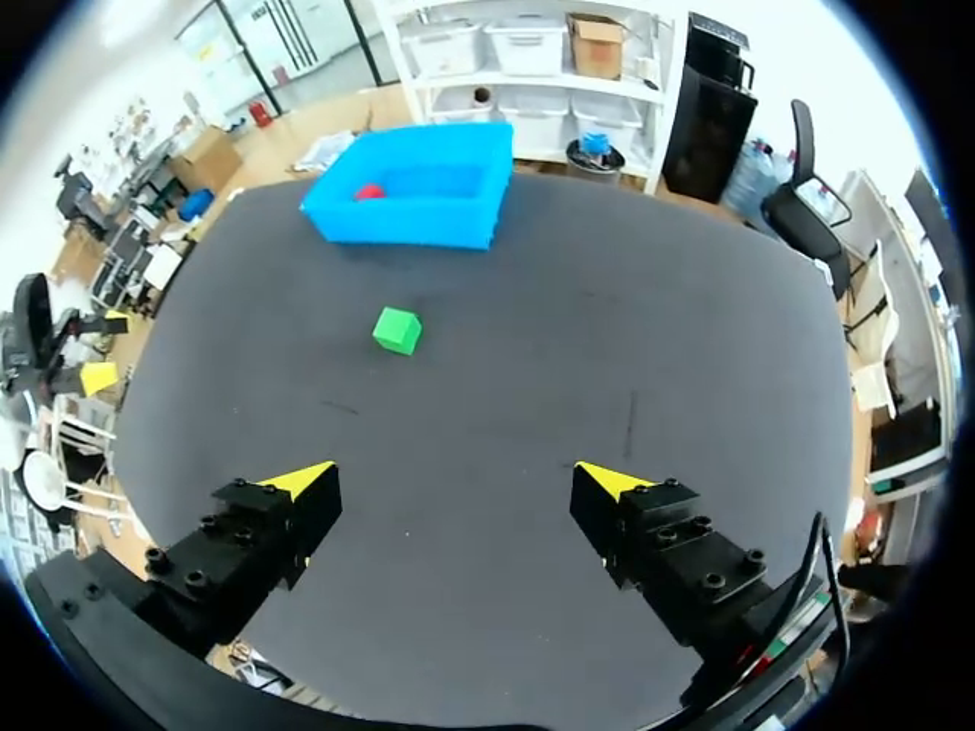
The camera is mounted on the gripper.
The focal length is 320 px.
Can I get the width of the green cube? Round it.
0.04m

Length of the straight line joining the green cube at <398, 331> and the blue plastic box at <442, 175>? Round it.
0.25m

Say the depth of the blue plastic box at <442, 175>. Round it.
0.39m

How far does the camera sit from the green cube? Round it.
0.27m

